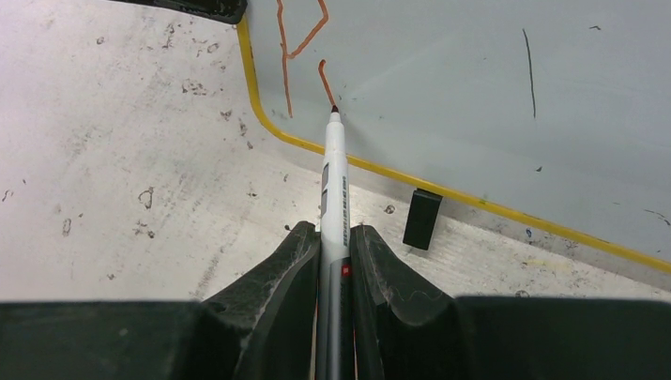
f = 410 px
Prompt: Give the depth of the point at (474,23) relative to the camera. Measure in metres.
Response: 0.13 metres

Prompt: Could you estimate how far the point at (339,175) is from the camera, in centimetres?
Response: 15 centimetres

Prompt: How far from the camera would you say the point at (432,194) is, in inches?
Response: 8 inches

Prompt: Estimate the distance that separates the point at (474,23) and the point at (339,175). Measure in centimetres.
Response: 7 centimetres

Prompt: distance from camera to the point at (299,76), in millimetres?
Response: 184 millimetres

